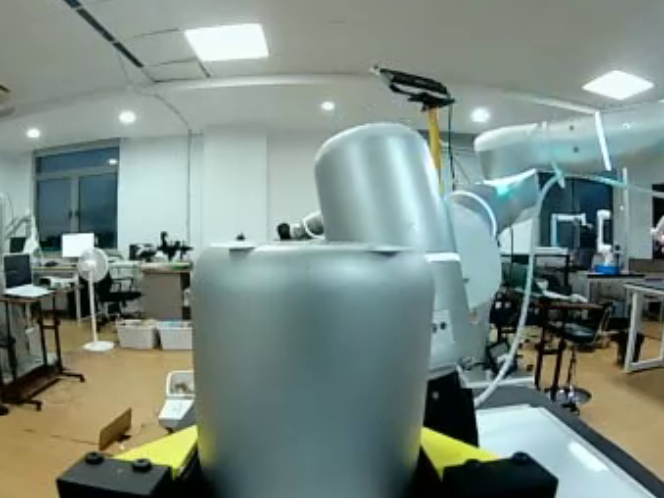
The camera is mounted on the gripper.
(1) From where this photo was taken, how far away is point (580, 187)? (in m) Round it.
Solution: 5.18
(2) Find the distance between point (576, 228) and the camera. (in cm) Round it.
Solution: 502
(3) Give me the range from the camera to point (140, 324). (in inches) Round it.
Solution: 143
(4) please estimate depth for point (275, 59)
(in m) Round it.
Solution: 3.40
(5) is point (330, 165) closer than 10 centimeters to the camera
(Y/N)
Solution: N
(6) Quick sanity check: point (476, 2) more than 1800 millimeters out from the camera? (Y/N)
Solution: Y
